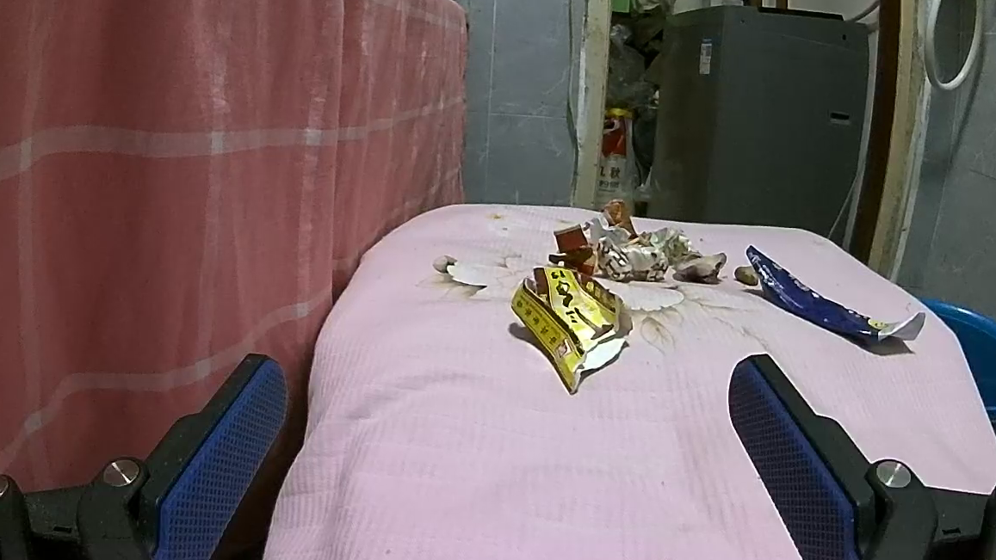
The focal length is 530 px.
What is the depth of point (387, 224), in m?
0.53
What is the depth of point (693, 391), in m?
0.24
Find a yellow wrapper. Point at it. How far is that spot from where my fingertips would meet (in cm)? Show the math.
Where the fingertips would meet: at (501, 346), depth ≈ 13.1 cm
Yellow wrapper: at (573, 317), depth ≈ 29.5 cm
Forward = object depth - fingertip depth = 29.5 - 13.1 = 16.4 cm
Right of the fingertips ≈ 4.1 cm
Down from the fingertips ≈ 2.8 cm
Straight-line distance = √(forward² + right² + down²) = √(16.4² + 4.1² + 2.8²) = 17.1 cm
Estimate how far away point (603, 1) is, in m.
0.88
